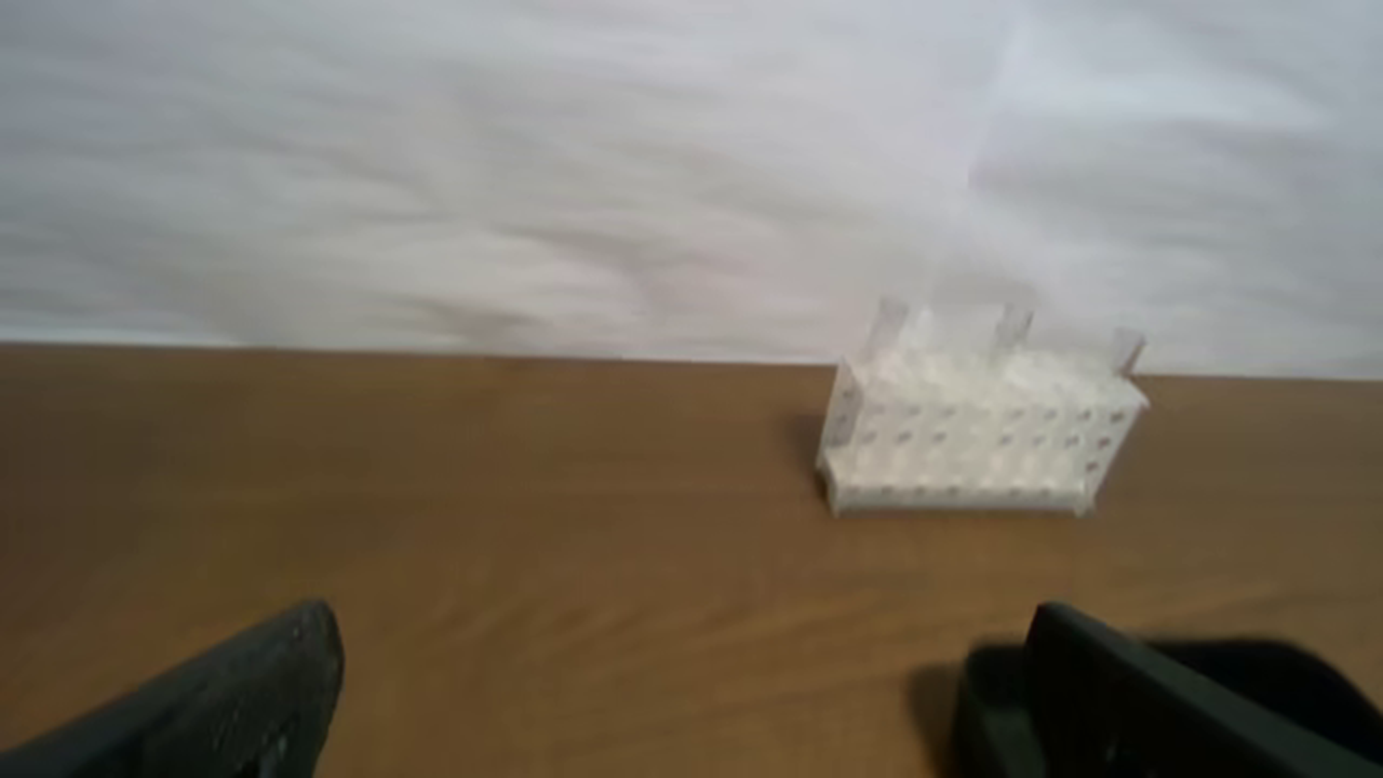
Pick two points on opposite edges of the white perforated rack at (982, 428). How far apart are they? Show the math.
True size ≈ 19.0 cm
Edges: (830, 406), (1146, 406)
Size in the image = 1146 - 830 = 316 px
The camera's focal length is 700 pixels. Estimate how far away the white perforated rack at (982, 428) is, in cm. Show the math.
Depth = focal length * true size / size in the image = 700 * 19.0 / 316 = 42.1 cm
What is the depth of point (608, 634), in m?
0.352
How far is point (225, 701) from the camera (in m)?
0.074
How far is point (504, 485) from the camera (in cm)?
44.4
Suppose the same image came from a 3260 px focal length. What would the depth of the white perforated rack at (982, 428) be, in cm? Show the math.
Depth = focal length * true size / size in the image = 3260 * 19.0 / 316 = 196.0 cm
